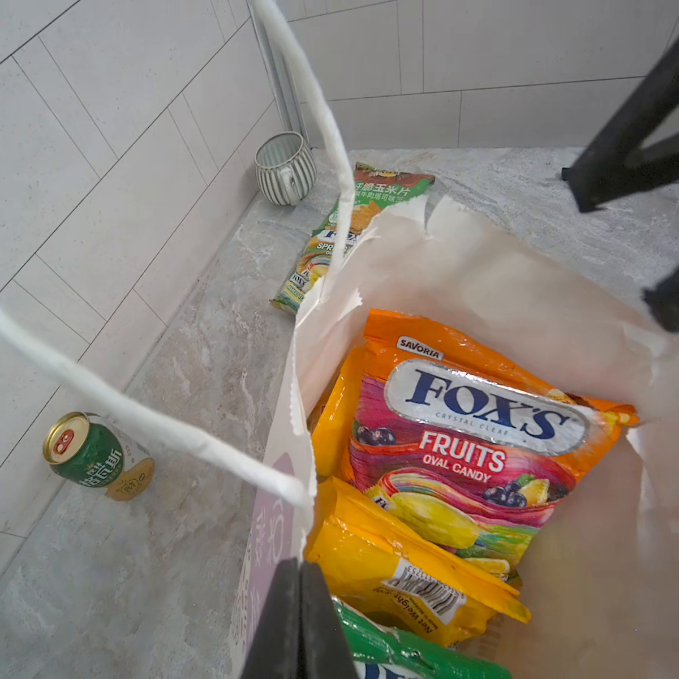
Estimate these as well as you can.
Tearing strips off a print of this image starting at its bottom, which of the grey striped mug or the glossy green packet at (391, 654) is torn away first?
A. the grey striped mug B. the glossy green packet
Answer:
B. the glossy green packet
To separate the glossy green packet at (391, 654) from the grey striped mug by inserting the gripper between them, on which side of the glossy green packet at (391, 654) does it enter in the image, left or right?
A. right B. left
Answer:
B. left
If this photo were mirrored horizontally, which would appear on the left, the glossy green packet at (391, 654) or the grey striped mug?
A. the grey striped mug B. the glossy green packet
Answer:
B. the glossy green packet
